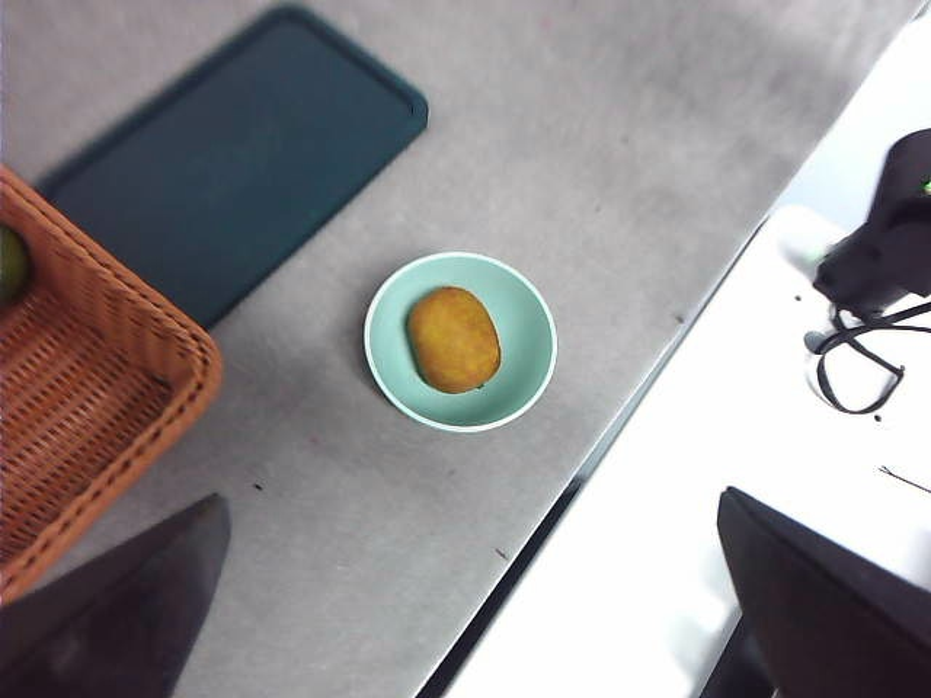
Along where the gripper points, the separation between its tips and the yellowish fruit at 453,339 is 29.8 cm.
Compared with the jaws, the yellowish fruit at 453,339 is off to the left.
